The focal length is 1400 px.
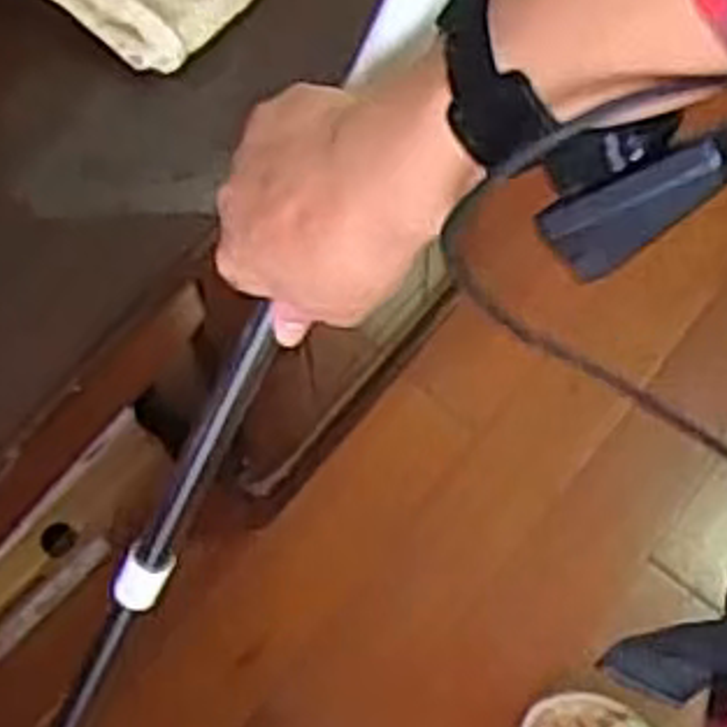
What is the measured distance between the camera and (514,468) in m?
1.323

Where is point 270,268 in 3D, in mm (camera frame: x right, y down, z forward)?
(-35, -36, 533)

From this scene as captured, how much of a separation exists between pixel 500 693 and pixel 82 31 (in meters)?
0.826

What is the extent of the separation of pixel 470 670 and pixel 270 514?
266 millimetres

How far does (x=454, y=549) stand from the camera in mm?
1309

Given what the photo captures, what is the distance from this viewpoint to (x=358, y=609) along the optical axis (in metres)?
1.263

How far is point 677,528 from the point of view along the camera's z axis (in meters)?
1.287

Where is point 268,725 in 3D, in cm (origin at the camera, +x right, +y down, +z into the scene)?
(-7.8, 29.8, 121.0)

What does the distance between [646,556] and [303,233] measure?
85.3 cm

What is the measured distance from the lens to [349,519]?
124.4 centimetres

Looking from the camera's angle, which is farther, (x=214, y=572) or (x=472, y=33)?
(x=214, y=572)

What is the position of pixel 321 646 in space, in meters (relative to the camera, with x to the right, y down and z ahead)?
(-0.035, 0.241, 1.242)

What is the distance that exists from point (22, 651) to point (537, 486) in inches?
18.93

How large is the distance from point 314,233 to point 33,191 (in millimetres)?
226

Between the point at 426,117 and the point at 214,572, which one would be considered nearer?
the point at 426,117

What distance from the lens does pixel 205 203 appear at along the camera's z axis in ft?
2.242

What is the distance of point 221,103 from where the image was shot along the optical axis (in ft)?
2.286

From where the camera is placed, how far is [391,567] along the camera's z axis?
1275mm

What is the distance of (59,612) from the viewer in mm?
1213

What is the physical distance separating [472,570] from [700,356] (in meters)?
0.299
